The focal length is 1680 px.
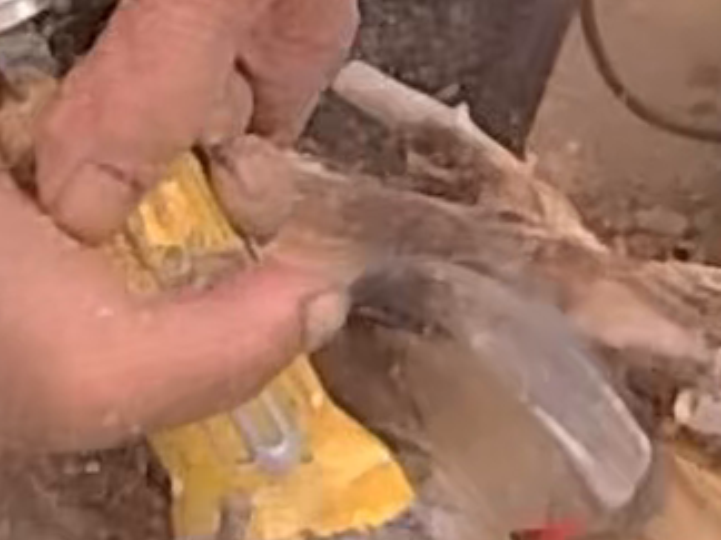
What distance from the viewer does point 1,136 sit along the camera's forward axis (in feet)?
1.191

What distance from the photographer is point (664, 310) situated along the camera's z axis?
0.477 meters

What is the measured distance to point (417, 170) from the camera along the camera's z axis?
0.561 meters

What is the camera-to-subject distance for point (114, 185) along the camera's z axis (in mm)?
348

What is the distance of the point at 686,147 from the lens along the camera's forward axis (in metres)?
1.459

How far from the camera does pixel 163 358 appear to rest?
35.1cm

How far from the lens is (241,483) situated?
0.391m

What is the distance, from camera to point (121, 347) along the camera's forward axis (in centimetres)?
34.8
